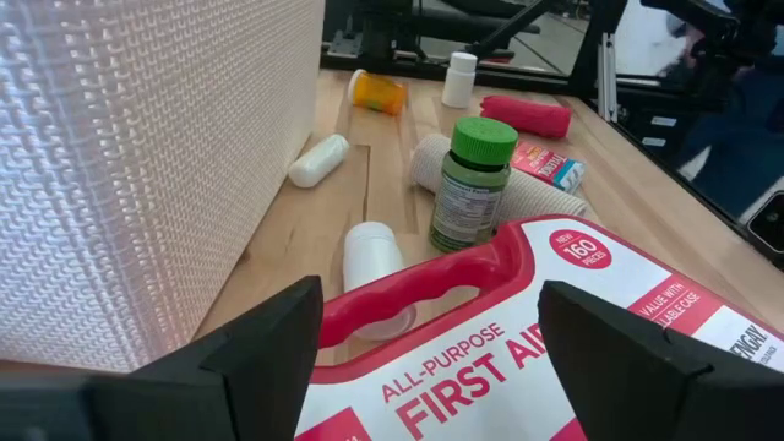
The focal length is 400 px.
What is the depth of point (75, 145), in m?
0.135
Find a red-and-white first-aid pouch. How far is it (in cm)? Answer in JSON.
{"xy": [458, 381], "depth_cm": 14.2}
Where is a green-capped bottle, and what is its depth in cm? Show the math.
Position in the image: (474, 170)
Endpoints: (443, 180), (501, 192)
Apparent size = sqrt((501 - 443)^2 + (192 - 180)^2) = 59 px
Actual size ≈ 5.0 cm
Distance = focal length * actual size / apparent size = 400 * 5.0 / 59 = 33.9 cm
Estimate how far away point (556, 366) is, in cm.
9.7
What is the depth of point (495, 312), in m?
0.169
